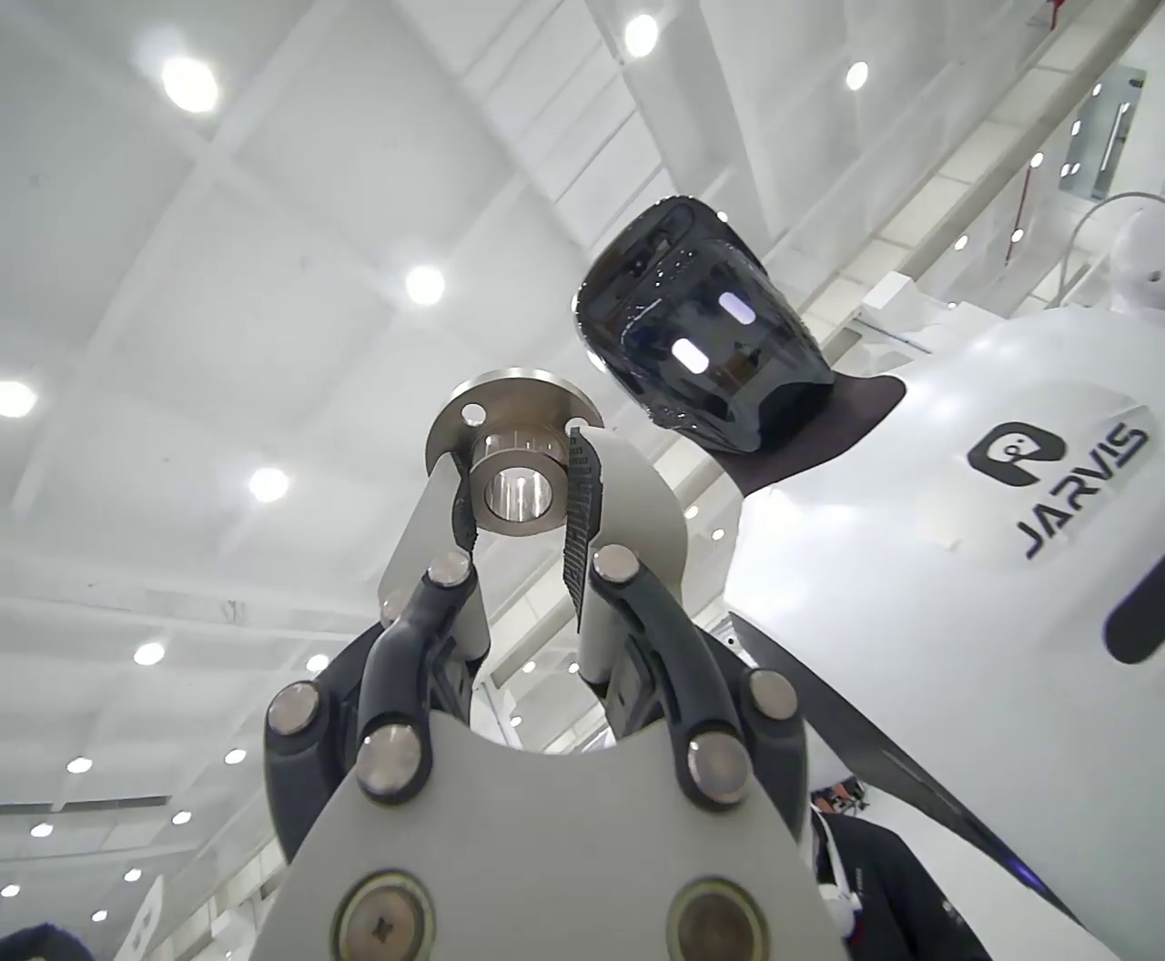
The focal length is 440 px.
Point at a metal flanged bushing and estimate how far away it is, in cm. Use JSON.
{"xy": [503, 421], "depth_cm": 13.5}
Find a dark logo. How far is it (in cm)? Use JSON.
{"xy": [1013, 441], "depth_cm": 17.9}
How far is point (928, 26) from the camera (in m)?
3.414
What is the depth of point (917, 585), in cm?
19.2
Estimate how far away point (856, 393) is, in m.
0.310
